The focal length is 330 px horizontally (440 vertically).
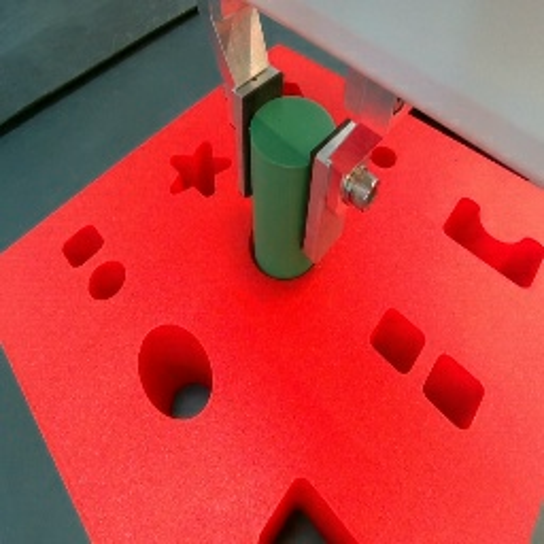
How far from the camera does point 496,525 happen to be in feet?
0.35

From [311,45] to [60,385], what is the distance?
1.083ft

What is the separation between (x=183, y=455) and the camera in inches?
4.79

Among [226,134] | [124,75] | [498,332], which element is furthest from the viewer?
[124,75]

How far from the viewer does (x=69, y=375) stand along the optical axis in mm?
138

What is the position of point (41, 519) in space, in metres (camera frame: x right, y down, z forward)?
(-0.108, 0.089, 0.159)

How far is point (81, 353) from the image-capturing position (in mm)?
142

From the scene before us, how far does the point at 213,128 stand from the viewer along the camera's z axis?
21.0 centimetres

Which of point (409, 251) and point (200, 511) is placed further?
point (409, 251)

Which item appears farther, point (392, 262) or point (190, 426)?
point (392, 262)

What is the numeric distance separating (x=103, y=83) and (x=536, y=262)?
0.38 m

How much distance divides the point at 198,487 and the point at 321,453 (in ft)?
0.15

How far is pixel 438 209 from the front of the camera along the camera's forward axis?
0.17 m

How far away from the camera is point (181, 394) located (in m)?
0.18

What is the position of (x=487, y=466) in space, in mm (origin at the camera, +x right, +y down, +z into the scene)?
(78, 50, 115)

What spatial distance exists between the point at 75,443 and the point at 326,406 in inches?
3.78

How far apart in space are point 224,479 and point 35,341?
9.8cm

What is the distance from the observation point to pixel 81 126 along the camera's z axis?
308mm

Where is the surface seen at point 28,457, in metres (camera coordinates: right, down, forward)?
(-0.124, 0.072, 0.172)

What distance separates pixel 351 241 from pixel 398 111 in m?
0.07

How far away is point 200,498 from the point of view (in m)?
0.12

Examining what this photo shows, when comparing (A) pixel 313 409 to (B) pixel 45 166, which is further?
(B) pixel 45 166

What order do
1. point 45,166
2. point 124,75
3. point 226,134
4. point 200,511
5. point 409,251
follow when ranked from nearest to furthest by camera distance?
point 200,511 < point 409,251 < point 226,134 < point 45,166 < point 124,75
